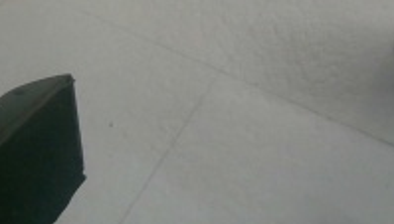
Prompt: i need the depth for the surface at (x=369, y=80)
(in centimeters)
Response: 18

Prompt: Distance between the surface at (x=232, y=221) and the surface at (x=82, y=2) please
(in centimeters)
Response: 15

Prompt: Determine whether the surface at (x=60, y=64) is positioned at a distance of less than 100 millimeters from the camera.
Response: no

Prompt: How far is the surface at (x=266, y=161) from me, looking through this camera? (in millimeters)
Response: 175

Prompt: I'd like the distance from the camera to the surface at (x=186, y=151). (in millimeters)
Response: 187

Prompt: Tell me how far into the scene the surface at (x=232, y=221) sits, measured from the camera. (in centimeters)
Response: 17

